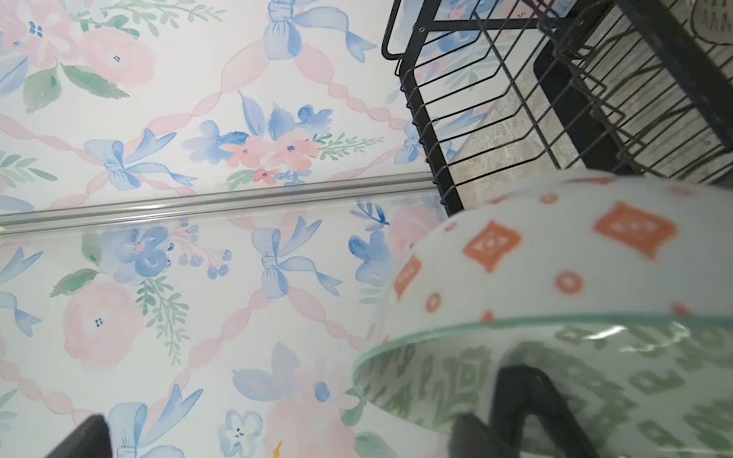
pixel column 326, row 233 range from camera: 823 millimeters
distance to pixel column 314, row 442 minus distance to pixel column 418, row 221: -236 millimeters
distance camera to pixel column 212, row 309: 694 millimeters
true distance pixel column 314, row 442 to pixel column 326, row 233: 363 millimeters
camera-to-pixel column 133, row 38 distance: 428 millimeters
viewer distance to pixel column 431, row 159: 414 millimeters
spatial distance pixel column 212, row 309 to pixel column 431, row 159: 494 millimeters
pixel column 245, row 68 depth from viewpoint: 518 millimeters
